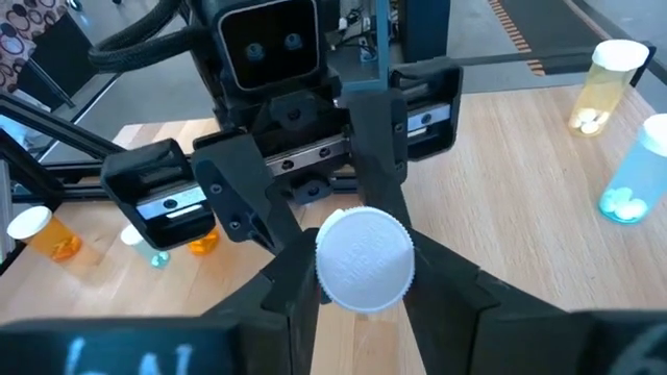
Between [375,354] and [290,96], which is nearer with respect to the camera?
[290,96]

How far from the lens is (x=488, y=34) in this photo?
2347 millimetres

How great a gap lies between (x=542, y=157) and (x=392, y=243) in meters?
0.208

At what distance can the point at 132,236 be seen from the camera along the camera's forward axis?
367 mm

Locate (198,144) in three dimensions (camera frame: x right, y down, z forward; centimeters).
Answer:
(-6.4, -1.9, 16.0)

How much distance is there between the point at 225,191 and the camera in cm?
16.0

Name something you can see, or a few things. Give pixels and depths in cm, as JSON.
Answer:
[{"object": "round white cap", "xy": [364, 259], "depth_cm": 8.5}]

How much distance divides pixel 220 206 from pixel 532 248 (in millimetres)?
176

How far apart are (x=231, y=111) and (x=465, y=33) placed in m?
2.674

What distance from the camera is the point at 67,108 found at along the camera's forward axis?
2336mm

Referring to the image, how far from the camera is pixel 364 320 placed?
32.6 centimetres

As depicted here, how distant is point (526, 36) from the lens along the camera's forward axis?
7.365 ft

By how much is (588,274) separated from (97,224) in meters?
0.556

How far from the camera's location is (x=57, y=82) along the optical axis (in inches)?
91.57

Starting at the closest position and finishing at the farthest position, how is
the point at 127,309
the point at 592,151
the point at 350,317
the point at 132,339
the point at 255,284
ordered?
the point at 132,339
the point at 255,284
the point at 592,151
the point at 350,317
the point at 127,309

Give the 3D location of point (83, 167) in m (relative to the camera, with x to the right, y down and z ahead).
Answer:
(-0.400, -0.027, 0.537)

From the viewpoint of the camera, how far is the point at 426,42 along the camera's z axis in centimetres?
200.6

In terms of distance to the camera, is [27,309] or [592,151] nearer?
[592,151]
